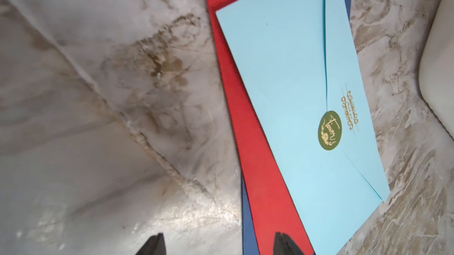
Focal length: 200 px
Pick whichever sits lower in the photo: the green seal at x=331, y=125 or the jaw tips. the jaw tips
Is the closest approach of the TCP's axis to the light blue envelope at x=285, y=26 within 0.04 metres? no
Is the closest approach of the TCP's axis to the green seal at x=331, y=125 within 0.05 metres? no
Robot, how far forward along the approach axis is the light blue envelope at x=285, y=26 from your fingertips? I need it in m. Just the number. 0.100
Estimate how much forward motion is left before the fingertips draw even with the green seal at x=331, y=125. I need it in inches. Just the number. 3.8
